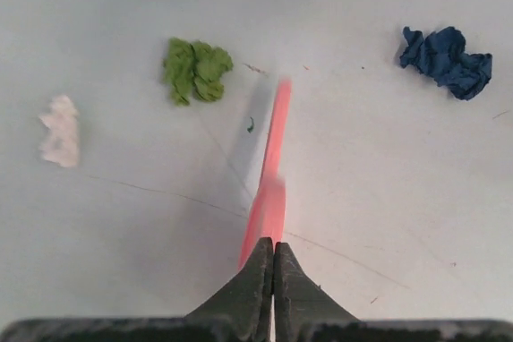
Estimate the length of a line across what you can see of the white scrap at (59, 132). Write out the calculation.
Physical size ≈ 5.5 cm
Opposite edges: (58, 96), (60, 165)
Size in the image = √((60 − 58)² + (165 − 96)²) = 69 px
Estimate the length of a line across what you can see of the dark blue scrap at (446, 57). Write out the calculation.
Physical size ≈ 7.1 cm
Opposite edges: (403, 33), (488, 81)
Size in the image = √((488 − 403)² + (81 − 33)²) = 98 px
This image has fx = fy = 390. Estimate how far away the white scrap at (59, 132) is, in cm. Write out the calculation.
Depth = focal length × physical size / size in the image = 390 × 5.5 / 69 = 31.1 cm
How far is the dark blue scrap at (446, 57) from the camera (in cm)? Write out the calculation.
Depth = focal length × physical size / size in the image = 390 × 7.1 / 98 = 28.3 cm
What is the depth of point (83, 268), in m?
0.299
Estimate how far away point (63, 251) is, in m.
0.302
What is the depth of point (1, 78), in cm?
32.0
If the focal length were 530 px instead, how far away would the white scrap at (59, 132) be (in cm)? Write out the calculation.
Depth = focal length × physical size / size in the image = 530 × 5.5 / 69 = 42.2 cm
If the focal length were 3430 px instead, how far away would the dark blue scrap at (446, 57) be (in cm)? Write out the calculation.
Depth = focal length × physical size / size in the image = 3430 × 7.1 / 98 = 248.5 cm
